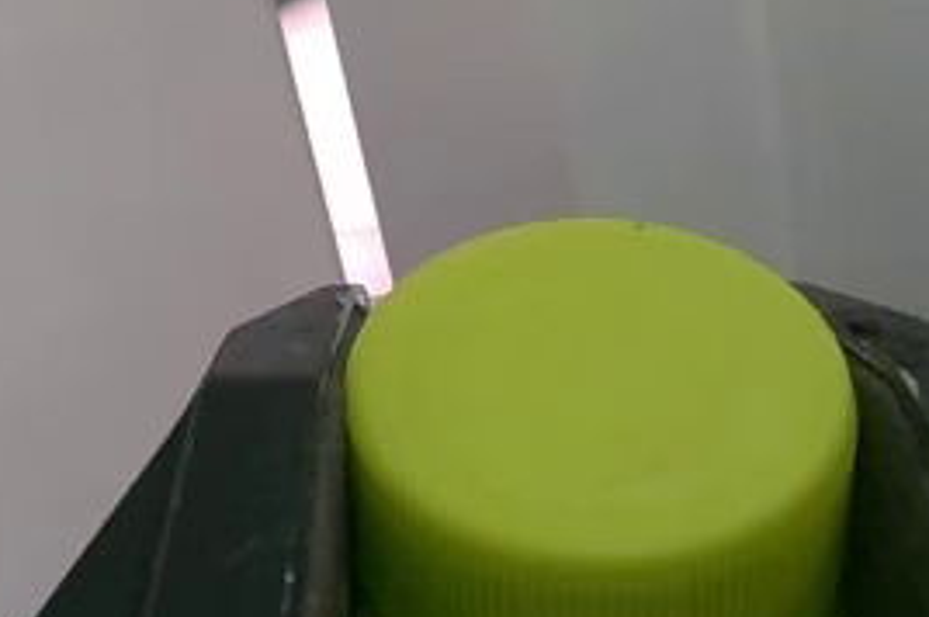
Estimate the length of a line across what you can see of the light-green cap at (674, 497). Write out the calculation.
True size: about 2.7 cm
Edges: (355, 497), (847, 497)
Apparent size = 847 - 355 = 492 px
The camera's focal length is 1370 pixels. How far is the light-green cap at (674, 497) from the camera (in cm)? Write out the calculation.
Distance from the camera = focal length * true size / apparent size = 1370 * 2.7 / 492 = 7.5 cm
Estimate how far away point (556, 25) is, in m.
0.941
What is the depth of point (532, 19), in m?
0.943
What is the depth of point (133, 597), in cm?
6.5
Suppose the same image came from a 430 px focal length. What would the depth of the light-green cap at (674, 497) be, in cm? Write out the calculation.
Distance from the camera = focal length * true size / apparent size = 430 * 2.7 / 492 = 2.4 cm
